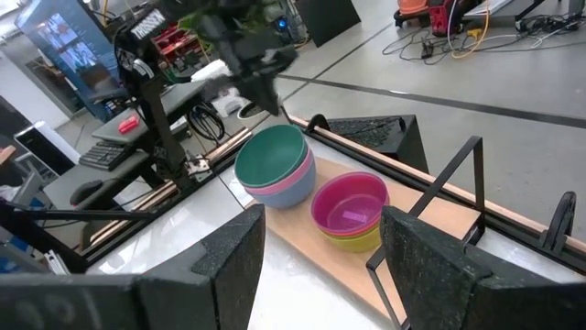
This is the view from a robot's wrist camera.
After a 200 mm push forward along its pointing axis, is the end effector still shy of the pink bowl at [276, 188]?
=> Yes.
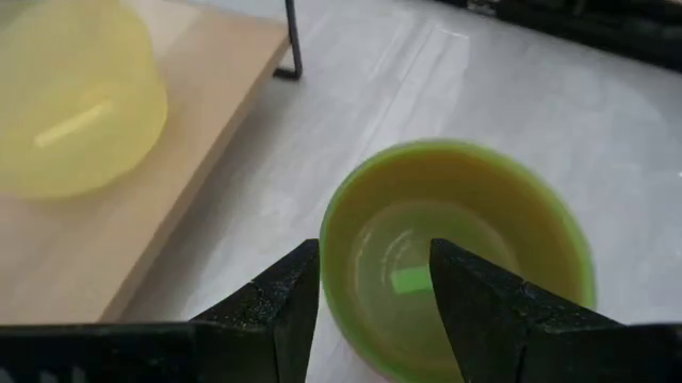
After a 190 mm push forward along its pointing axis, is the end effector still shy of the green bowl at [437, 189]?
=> No.
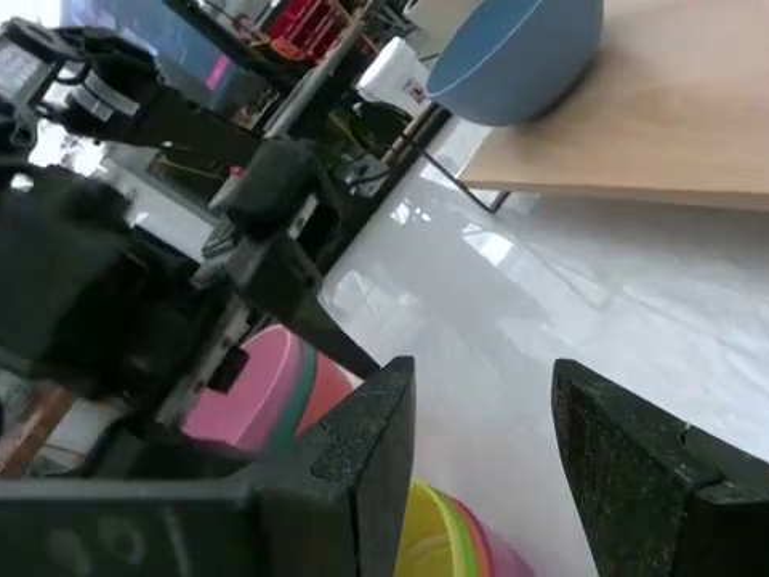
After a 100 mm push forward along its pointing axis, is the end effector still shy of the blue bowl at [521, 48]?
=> Yes.
